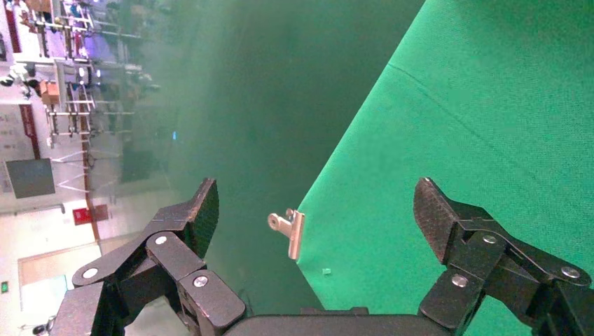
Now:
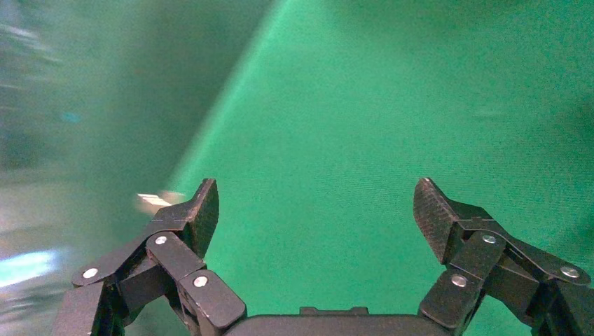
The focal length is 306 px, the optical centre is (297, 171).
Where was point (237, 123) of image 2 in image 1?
[390, 146]
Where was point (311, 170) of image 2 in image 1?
[482, 191]
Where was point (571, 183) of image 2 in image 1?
out of view
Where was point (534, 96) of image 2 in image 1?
out of view
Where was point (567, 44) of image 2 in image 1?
out of view
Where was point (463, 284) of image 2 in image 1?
on the gripper
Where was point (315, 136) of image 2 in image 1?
[486, 156]
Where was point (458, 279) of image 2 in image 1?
on the gripper
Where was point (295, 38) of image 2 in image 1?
[456, 60]
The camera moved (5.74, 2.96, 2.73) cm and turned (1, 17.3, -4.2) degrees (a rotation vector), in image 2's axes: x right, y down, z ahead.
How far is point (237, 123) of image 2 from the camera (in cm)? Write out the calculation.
Same point in image 1: (390, 146)
Lens distortion: small
Corrected for the turn = (390, 146) rotated by (-1, -17.3, 4.2) degrees = (296, 156)
Shift in x = 296 - 237 = 59 px
Pixels from centre = 296 - 297 = -1 px
Depth = (focal length · move right - pixels from centre · move ahead) / shift = (306 · 5.74 - (-1) · 2.73) / 59 = (1756.44 - (-2.73)) / 59 = 1759.17 / 59 = 29.8 cm
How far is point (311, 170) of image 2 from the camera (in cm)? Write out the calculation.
Same point in image 1: (482, 191)
Lens distortion: small
Corrected for the turn = (482, 191) rotated by (-1, -17.3, 4.2) degrees = (371, 203)
Shift in x = 371 - 311 = 60 px
Pixels from centre = 371 - 297 = 74 px
Depth = (focal length · move right - pixels from centre · move ahead) / shift = (306 · 5.74 - 74 · 2.73) / 60 = (1756.44 - 202.02) / 60 = 1554.42 / 60 = 25.9 cm
